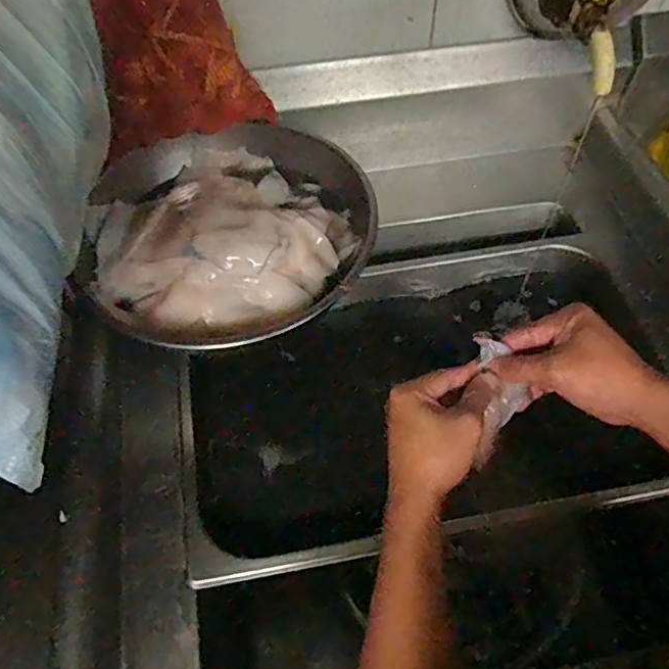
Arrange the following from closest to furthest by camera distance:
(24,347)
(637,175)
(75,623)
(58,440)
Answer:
(24,347), (75,623), (58,440), (637,175)

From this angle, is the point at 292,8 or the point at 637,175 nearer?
the point at 292,8

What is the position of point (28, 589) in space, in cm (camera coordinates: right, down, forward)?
(-23.2, 19.4, 44.1)

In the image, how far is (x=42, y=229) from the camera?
0.204 m

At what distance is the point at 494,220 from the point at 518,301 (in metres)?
0.132

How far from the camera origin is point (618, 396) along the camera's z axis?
0.430 metres

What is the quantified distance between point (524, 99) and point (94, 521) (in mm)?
697

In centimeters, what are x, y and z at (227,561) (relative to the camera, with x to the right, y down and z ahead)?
(-9.8, 20.7, 53.1)

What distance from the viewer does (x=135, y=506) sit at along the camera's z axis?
53.1 centimetres

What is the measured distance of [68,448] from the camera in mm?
522

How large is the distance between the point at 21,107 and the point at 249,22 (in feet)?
1.674

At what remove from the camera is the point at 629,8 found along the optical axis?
0.724 metres

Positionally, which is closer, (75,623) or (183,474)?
(75,623)

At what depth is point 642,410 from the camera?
1.380 ft

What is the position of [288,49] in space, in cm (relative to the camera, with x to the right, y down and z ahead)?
(-5.3, -32.6, 66.7)

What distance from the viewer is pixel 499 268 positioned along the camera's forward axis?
72.6cm

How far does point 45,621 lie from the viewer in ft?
1.436

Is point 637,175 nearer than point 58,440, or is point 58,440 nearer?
point 58,440

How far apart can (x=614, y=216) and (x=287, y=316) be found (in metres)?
0.450

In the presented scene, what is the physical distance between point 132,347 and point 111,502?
0.509 ft

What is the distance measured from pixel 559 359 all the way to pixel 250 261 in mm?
302

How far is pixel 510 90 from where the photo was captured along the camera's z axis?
2.455 feet

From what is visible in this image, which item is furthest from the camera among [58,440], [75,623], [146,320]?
[146,320]
